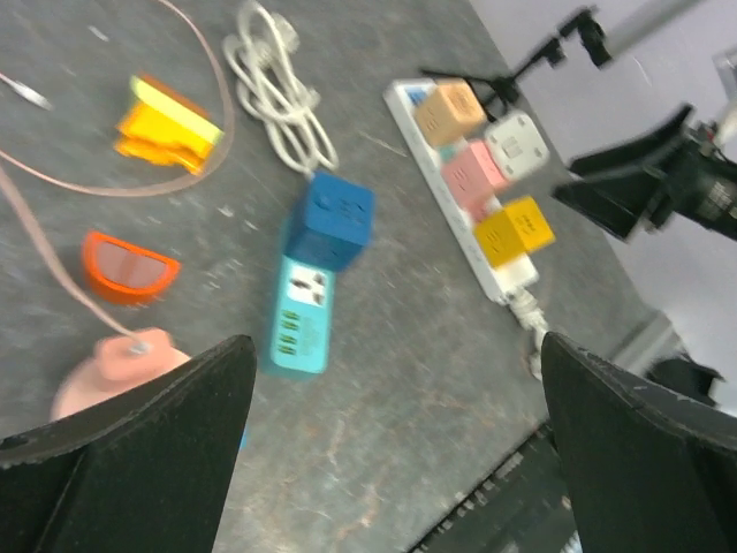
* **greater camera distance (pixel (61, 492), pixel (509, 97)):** Pixel (509, 97)
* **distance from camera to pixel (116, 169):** 438 mm
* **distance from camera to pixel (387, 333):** 517 mm
